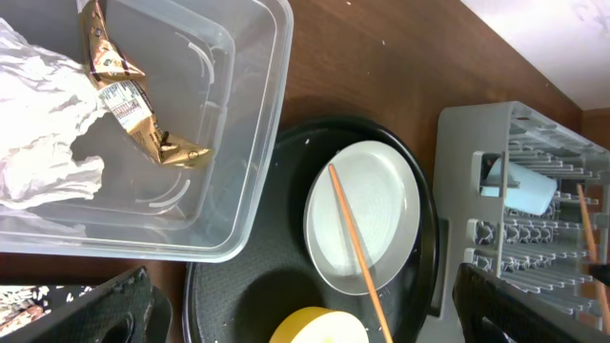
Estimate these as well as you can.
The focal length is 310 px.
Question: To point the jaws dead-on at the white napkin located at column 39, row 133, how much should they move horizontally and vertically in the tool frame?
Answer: 171 mm left and 8 mm up

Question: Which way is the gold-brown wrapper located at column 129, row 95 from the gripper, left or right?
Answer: left

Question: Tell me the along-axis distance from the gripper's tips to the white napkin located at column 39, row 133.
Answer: ~117 mm

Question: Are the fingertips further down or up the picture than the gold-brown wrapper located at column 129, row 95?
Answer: down

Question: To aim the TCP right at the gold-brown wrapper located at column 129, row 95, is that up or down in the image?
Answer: up

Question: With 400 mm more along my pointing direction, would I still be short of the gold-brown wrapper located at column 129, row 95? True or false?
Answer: false

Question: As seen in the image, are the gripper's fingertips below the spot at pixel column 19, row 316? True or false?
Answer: false

